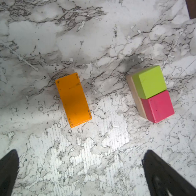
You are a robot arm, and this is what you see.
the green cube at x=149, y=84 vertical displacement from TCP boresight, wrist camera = up 18mm
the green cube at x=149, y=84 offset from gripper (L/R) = right 83mm
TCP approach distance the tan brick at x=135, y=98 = 88mm
